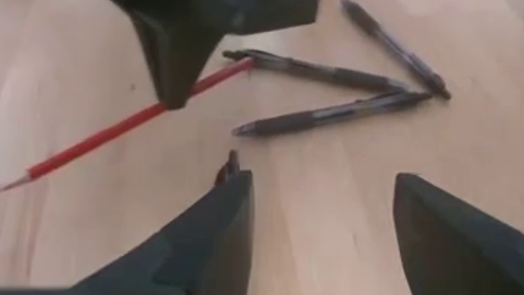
Robot, is the point near (9, 188) under 600 millimeters from your finger tips?
A) No B) Yes
B) Yes

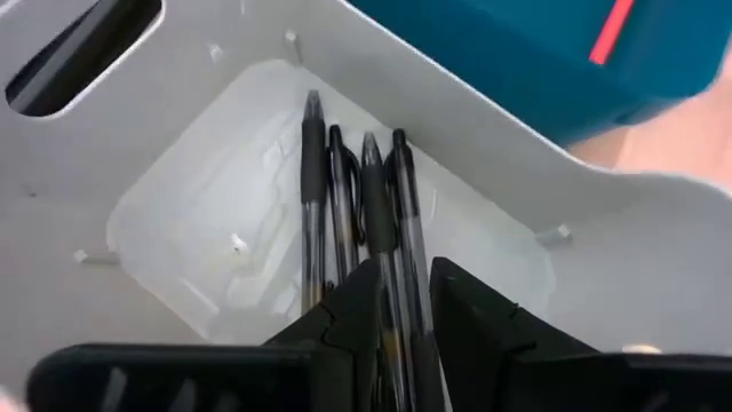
Robot, is the slim black pens near (342, 206) under 130 millimeters from your finger tips?
A) No B) Yes
B) Yes

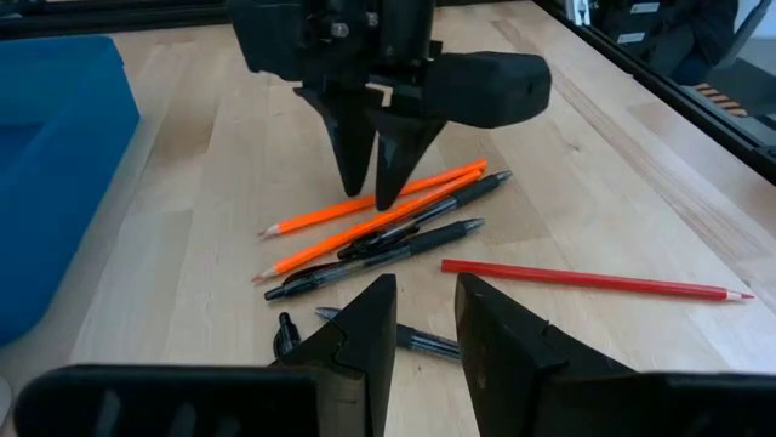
Robot, is the dark stick pens near (388, 248) under 270 millimeters from your finger tips?
A) Yes B) No
A) Yes

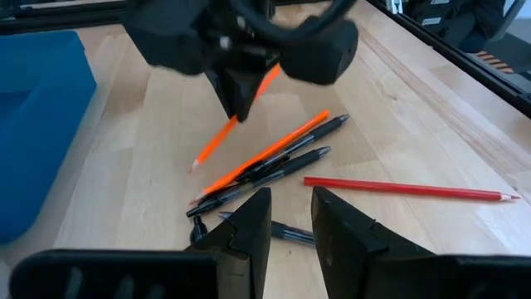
Robot, is the red pencil near (406, 189) under 350 millimeters from your finger tips?
A) No B) Yes
B) Yes

